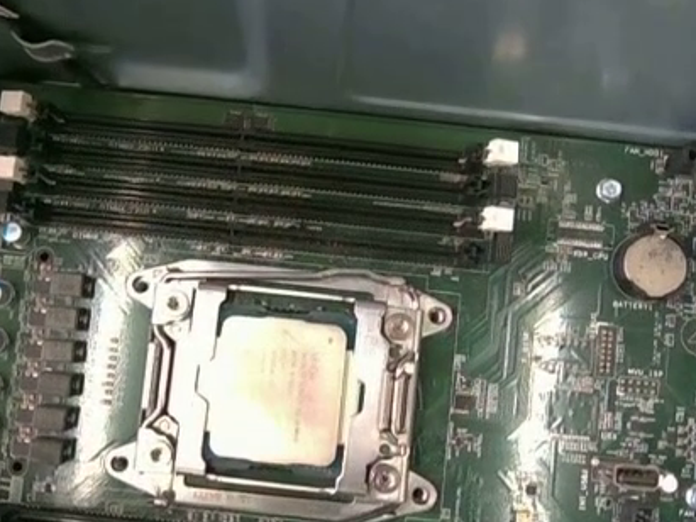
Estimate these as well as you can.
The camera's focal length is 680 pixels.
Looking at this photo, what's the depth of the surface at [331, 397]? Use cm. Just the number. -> 20.0
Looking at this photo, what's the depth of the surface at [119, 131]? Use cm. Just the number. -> 21.2
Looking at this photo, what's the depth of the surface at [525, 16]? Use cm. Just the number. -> 16.2
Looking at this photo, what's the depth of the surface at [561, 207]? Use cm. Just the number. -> 22.3
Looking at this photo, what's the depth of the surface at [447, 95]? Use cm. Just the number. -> 21.0
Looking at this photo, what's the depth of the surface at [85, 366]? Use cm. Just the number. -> 20.3
